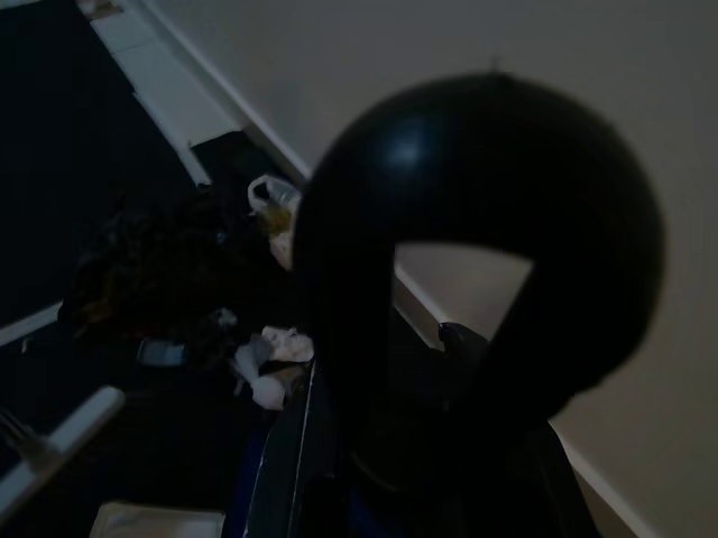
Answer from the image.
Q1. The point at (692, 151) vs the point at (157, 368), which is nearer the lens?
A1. The point at (692, 151) is nearer.

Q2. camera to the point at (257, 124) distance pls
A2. Its depth is about 38.1 inches.

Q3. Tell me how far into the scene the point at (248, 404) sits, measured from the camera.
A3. It's 28.2 inches away.

